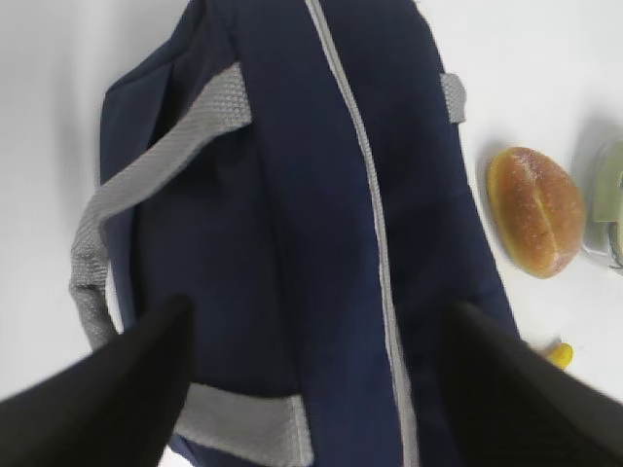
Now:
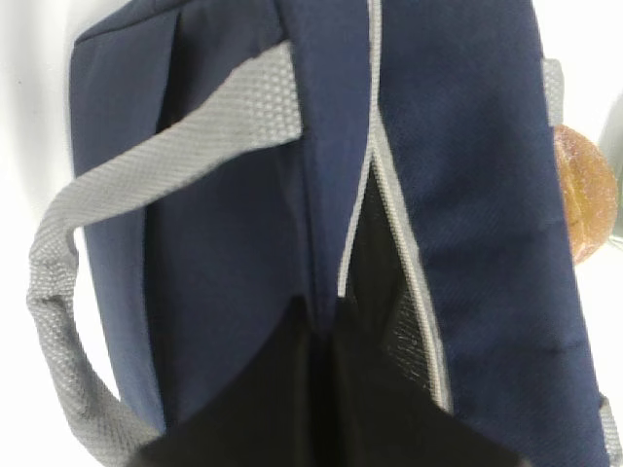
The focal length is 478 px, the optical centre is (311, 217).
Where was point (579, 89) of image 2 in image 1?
[551, 118]
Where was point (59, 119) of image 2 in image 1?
[92, 163]
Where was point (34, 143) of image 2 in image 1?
[71, 184]
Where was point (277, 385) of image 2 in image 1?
on the gripper
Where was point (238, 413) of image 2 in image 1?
on the gripper
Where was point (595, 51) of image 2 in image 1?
[563, 84]
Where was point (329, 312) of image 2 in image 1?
on the gripper
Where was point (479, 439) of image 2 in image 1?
on the gripper
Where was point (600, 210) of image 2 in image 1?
[567, 222]
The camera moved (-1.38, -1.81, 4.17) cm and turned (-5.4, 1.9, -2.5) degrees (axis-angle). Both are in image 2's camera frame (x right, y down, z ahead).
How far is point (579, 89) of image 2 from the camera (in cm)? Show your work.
Match in image 1: (551, 118)
Lens distortion: small
With the camera's turn undone = (551, 118) rotated by (5.4, -1.9, 2.5) degrees = (542, 82)
Parallax in x = 542 - 579 = -37 px
Pixels from centre = 542 - 311 = 231 px
Depth = (focal length · move right - pixels from centre · move ahead) / parallax = (478 · (-1.38) - 231 · 4.17) / (-37) = (-659.64 - 963.27) / (-37) = -1622.91 / (-37) = 43.9 cm
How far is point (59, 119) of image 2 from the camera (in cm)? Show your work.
Match in image 1: (92, 163)
Lens distortion: small
With the camera's turn undone = (92, 163) rotated by (5.4, -1.9, 2.5) degrees = (72, 105)
Parallax in y = 105 - 119 = -14 px
Pixels from centre = 105 - 217 = -112 px
Depth = (focal length · move down - pixels from centre · move ahead) / parallax = (478 · (-1.81) - (-112) · 4.17) / (-14) = (-865.18 - (-467.04)) / (-14) = -398.14 / (-14) = 28.4 cm
